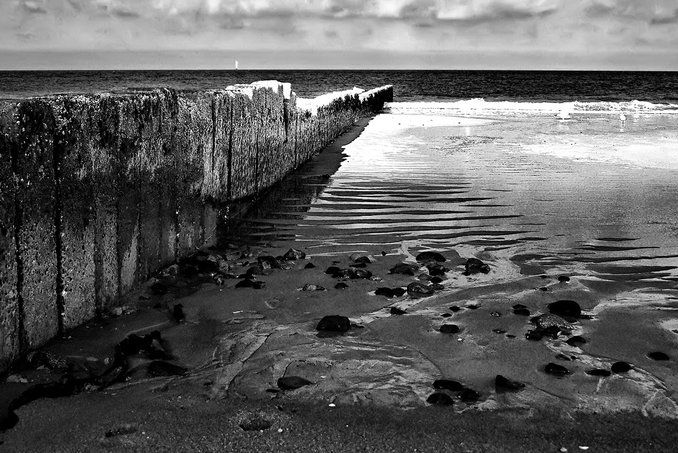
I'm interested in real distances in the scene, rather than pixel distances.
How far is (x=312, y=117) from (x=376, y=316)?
304 inches

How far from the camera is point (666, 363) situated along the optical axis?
3.44 metres

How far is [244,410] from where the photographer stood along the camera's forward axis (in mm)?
3057

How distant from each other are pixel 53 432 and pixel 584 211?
5.61 meters

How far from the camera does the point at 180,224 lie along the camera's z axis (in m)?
5.45

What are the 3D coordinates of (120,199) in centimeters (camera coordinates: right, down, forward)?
(-144, -18, 443)

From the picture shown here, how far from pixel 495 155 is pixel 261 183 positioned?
5124 millimetres

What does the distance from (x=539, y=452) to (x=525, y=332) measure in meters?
1.26

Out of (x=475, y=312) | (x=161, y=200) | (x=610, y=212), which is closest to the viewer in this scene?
(x=475, y=312)

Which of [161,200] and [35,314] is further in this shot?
[161,200]

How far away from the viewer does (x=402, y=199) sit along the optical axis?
7728 millimetres

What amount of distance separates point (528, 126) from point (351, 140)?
20.0ft

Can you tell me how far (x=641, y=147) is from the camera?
12617mm

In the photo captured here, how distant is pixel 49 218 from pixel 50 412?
1114 mm

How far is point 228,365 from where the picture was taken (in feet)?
11.7

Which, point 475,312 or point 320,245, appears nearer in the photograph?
point 475,312

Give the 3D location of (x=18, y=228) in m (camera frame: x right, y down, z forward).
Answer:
(-1.61, 0.01, 3.38)

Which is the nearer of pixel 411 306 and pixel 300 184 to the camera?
pixel 411 306

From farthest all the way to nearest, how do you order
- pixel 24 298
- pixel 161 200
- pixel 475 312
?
pixel 161 200
pixel 475 312
pixel 24 298

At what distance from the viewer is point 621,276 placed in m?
4.81

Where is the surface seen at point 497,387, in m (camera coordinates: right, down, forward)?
(0.77, 0.78, 3.24)

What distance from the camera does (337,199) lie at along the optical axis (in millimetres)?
7904

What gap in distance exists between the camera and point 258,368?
11.5 feet
